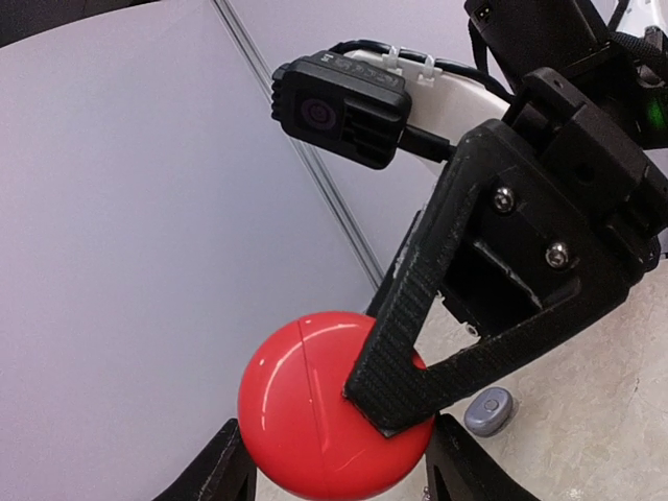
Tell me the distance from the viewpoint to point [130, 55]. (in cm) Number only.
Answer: 64.2
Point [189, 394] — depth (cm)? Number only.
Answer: 62.0
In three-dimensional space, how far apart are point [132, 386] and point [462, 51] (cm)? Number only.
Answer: 82.1
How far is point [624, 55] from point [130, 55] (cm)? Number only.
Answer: 85.2
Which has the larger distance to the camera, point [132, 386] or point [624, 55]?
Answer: point [132, 386]
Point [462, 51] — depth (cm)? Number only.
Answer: 54.4
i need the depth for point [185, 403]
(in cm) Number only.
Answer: 61.1
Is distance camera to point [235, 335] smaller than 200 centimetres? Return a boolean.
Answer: True
